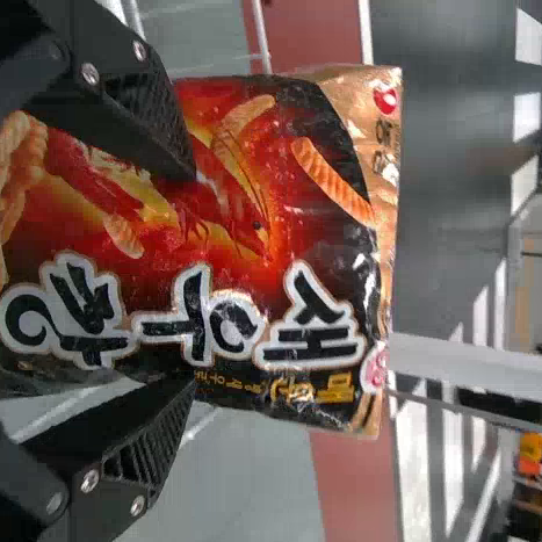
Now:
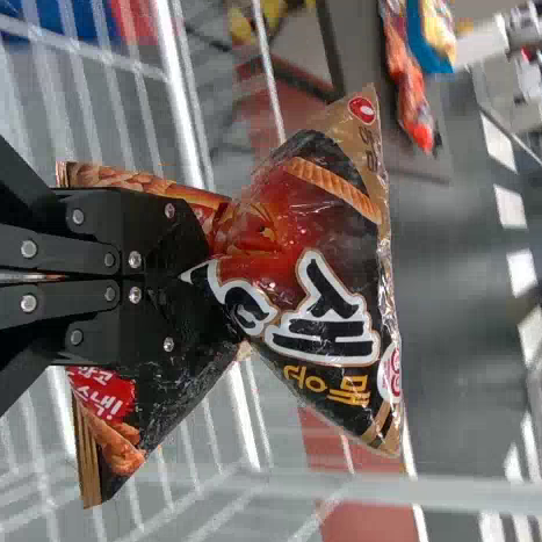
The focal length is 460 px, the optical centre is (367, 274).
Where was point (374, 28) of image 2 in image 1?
out of view
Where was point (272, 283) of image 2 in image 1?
moved
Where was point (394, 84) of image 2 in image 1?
out of view
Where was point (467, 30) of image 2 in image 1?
out of view
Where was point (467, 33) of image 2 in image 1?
out of view
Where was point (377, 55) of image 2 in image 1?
out of view
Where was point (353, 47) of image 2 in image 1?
out of view
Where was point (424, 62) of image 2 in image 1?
out of view
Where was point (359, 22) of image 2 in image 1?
out of view
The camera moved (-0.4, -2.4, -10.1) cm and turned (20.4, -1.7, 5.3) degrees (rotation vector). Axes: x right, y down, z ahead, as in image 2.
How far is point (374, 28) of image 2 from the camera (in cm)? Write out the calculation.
Match in image 1: out of view, so can't triangulate
Estimated depth ≈ 121.7 cm
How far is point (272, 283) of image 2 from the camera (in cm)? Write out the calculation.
Match in image 1: it moved, so can't triangulate
Estimated depth ≈ 14.8 cm
